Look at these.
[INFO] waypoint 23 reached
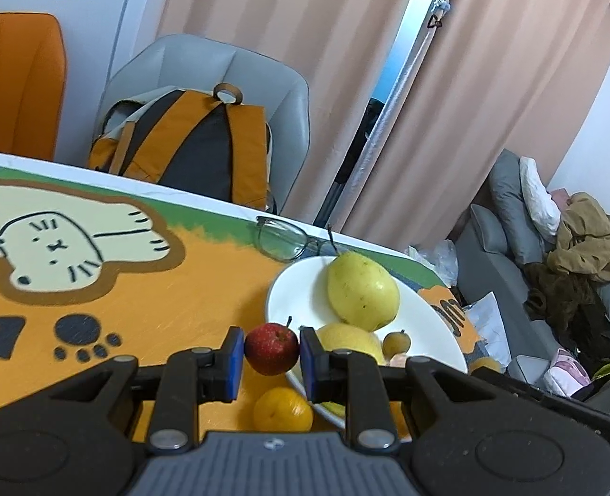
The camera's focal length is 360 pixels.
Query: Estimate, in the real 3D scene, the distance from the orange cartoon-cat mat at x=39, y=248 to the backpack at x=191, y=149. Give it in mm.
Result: 398 millimeters
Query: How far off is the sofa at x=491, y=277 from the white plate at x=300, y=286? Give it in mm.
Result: 1683 millimeters
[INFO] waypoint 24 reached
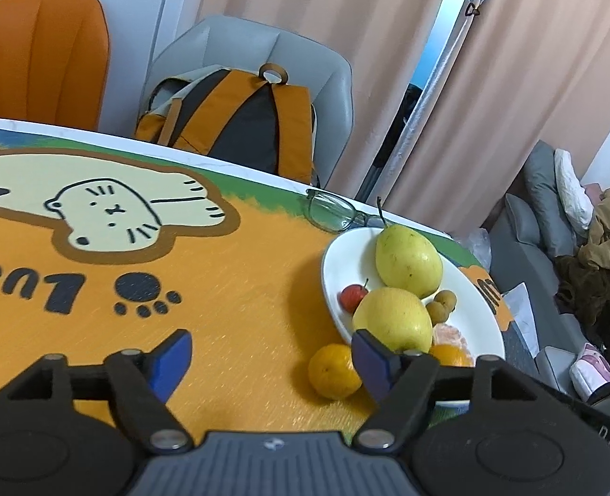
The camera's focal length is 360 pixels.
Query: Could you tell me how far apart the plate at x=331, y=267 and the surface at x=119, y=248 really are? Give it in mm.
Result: 183 millimeters
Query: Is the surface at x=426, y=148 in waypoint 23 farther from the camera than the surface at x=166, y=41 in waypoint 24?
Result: yep
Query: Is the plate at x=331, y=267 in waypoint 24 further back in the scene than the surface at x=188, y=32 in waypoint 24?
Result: nope
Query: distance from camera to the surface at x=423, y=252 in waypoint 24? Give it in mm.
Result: 328 millimeters
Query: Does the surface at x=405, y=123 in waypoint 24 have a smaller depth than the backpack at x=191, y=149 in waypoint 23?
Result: nope
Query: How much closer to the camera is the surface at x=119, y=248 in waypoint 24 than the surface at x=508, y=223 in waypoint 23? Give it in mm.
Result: 1524 millimeters
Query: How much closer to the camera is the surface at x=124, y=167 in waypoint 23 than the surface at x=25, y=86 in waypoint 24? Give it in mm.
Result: 91 millimeters
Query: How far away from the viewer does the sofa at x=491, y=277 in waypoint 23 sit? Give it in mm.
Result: 1678 millimeters
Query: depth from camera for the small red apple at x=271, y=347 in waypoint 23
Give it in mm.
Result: 132 millimeters
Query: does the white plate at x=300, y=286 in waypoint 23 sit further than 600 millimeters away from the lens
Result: nope
